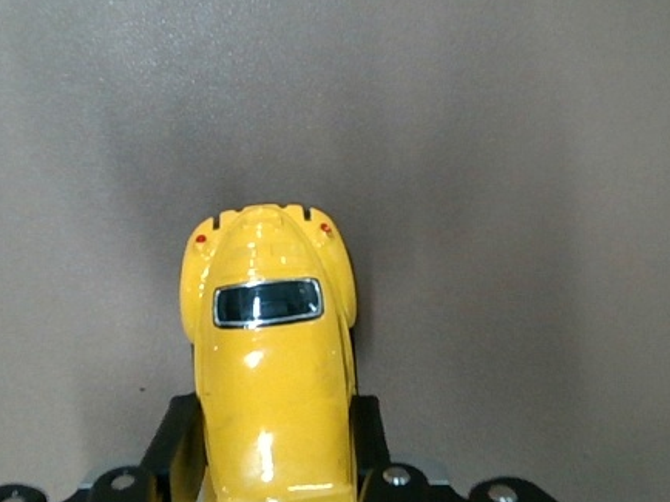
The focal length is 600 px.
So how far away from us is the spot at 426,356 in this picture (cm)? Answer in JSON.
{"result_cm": 18.6}
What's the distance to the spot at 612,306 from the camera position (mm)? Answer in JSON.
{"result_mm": 189}
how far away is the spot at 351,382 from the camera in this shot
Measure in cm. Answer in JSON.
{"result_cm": 15.8}
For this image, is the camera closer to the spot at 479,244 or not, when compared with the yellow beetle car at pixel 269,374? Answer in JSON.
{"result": false}
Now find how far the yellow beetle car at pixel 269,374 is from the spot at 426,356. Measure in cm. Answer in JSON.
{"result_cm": 6.0}
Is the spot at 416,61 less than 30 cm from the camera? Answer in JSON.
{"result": true}
